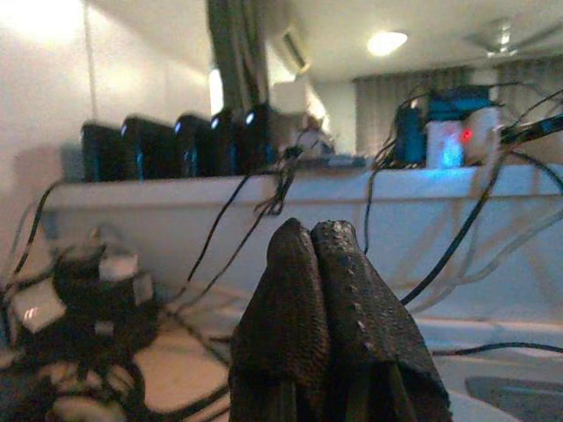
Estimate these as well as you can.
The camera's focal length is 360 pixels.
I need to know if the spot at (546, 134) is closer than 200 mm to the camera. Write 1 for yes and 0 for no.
0

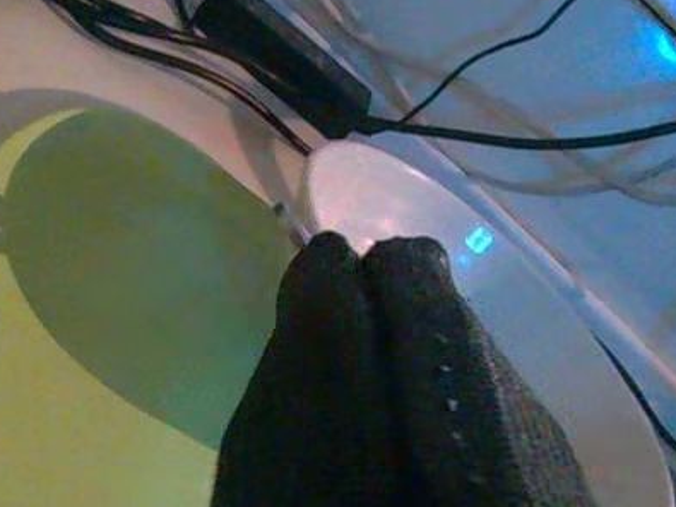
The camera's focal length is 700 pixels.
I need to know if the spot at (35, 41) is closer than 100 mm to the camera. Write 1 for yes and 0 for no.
0

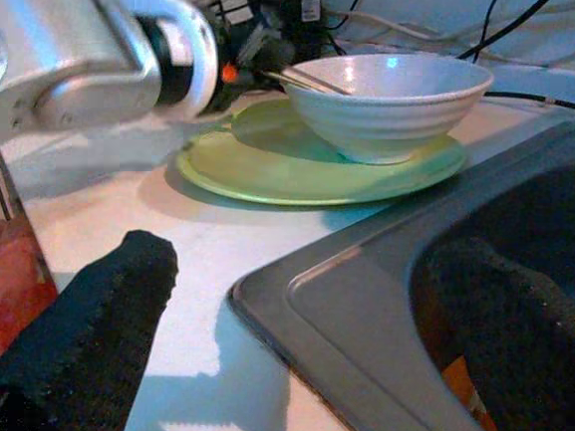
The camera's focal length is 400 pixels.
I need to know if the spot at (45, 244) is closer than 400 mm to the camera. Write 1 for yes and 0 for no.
1

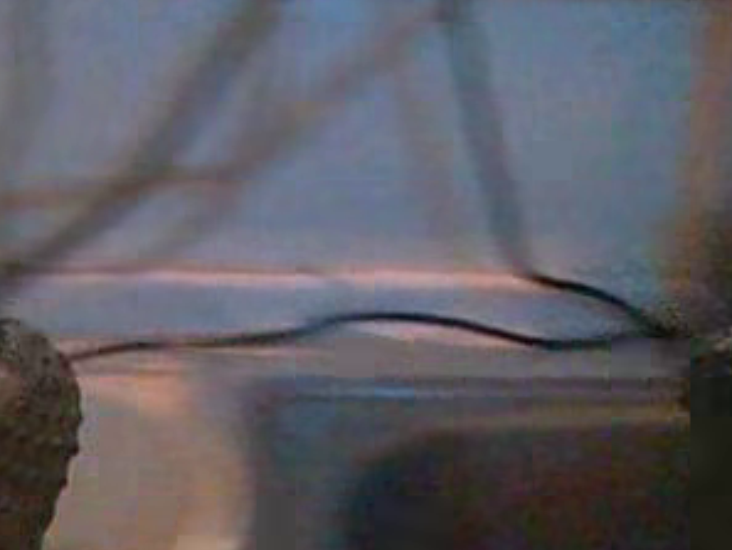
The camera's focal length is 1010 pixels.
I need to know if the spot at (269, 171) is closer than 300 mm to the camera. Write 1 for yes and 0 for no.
0

